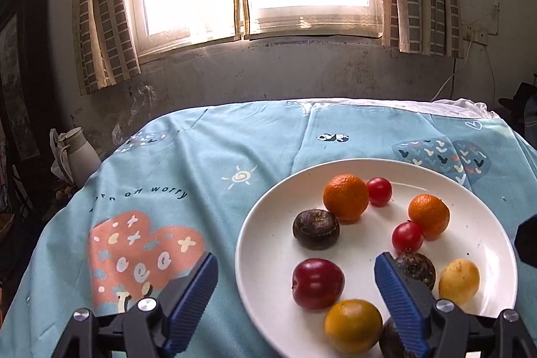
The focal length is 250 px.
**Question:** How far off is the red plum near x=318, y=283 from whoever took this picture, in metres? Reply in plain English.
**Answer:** From the viewpoint of this photo, the red plum near x=318, y=283 is 0.164 metres away.

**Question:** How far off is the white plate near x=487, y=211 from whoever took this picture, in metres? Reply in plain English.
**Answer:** From the viewpoint of this photo, the white plate near x=487, y=211 is 0.207 metres away.

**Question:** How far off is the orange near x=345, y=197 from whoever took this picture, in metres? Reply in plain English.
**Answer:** From the viewpoint of this photo, the orange near x=345, y=197 is 0.238 metres away.

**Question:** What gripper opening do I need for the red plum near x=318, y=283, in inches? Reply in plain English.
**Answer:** The red plum near x=318, y=283 is approximately 1.4 inches in width.

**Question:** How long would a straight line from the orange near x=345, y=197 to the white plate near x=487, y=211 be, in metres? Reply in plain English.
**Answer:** A string stretched from the orange near x=345, y=197 to the white plate near x=487, y=211 would measure 0.159 metres.

